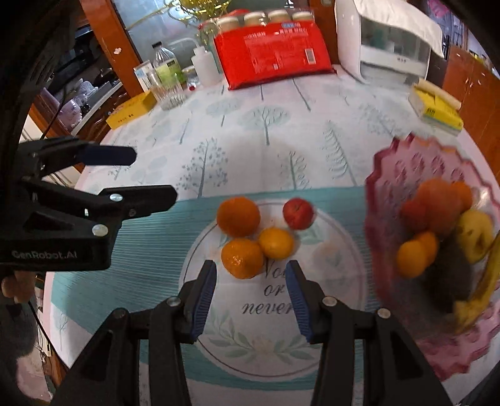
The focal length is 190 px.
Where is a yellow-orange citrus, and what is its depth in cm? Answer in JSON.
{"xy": [277, 243], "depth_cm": 17.7}
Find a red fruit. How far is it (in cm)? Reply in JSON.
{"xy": [298, 213], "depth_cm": 18.8}
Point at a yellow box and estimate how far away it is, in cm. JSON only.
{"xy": [131, 109], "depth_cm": 45.0}
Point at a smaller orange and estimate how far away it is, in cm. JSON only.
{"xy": [242, 258], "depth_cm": 17.1}
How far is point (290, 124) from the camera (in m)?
0.298
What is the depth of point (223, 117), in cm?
34.7
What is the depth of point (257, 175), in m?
0.255
